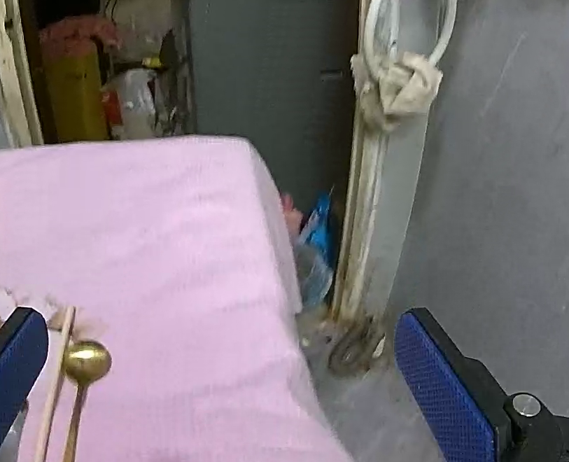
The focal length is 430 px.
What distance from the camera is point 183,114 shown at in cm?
151.1

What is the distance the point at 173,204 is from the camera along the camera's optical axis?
0.369m

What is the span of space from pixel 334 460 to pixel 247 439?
48 millimetres

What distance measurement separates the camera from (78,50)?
1369mm

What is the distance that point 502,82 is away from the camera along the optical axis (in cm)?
59.4

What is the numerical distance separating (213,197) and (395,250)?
0.757 m

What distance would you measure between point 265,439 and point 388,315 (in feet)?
3.280

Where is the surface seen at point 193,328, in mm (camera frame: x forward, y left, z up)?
(260, 55, -62)

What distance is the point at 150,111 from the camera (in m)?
1.584

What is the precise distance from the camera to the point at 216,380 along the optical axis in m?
0.229

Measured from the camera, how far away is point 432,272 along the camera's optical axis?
0.908m

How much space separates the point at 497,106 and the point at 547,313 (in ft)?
1.088

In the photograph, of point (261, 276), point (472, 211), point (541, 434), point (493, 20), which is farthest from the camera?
point (472, 211)

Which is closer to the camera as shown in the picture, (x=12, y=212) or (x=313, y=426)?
(x=313, y=426)

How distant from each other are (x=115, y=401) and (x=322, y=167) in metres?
1.188

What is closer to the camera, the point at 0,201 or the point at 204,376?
the point at 204,376

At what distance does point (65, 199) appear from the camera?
1.192 feet

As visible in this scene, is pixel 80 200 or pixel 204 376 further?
pixel 80 200

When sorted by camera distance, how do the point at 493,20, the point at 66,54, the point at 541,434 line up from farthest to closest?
the point at 66,54 > the point at 493,20 > the point at 541,434

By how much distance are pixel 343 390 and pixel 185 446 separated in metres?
0.900

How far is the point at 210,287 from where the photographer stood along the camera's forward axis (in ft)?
0.955

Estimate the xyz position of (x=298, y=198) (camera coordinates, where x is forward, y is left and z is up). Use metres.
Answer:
(1.380, -0.045, 0.103)

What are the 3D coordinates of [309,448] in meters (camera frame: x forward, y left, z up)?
(0.202, -0.016, -0.112)
